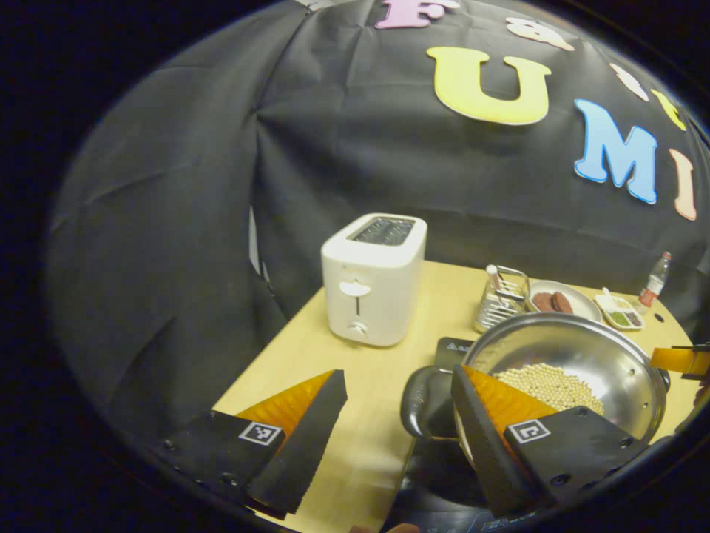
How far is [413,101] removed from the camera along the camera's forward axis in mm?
470

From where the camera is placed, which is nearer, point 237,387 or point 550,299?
point 237,387

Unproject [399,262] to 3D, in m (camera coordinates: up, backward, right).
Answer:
(0.006, -0.308, 0.059)

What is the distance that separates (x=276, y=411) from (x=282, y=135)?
0.732 m

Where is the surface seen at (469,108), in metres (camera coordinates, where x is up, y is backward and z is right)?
(0.476, -0.430, 0.272)

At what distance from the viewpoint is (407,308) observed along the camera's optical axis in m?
0.356

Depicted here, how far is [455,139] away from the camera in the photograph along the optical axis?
495 mm

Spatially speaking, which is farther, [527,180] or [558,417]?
[527,180]

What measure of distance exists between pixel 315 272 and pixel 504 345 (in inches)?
24.21

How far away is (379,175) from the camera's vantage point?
595 millimetres

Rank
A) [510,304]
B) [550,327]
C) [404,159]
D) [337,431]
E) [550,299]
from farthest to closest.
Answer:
[404,159] → [550,299] → [510,304] → [337,431] → [550,327]

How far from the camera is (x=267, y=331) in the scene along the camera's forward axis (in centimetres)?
73.6

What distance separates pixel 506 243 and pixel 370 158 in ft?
1.535

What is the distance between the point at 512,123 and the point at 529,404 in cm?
68.2

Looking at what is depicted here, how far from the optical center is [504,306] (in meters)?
0.356

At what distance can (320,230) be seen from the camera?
0.690 m

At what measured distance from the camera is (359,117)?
0.527m

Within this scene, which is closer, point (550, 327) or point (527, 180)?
point (550, 327)

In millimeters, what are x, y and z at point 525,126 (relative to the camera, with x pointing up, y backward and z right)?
(431, -390, 421)

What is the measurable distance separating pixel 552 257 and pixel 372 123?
0.682 m

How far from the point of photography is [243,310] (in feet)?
2.060

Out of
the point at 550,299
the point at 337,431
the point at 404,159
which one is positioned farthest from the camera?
the point at 404,159

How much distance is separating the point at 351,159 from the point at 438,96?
319 mm
